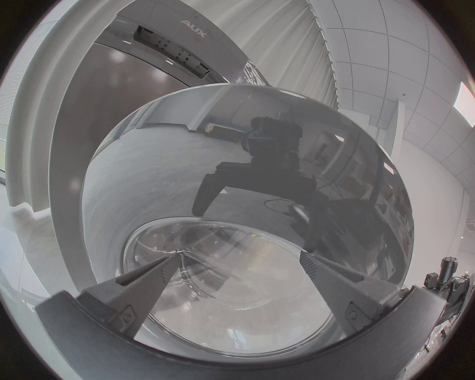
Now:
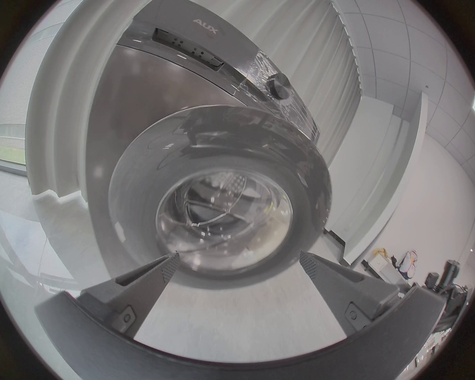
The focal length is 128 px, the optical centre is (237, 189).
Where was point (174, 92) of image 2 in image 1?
[150, 99]
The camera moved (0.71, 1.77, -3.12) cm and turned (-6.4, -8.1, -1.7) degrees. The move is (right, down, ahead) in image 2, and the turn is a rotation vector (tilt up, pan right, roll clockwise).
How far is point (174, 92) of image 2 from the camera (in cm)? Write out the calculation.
Same point in image 1: (150, 99)
Lens distortion: too large to triangulate
Estimated depth ≈ 15.1 cm
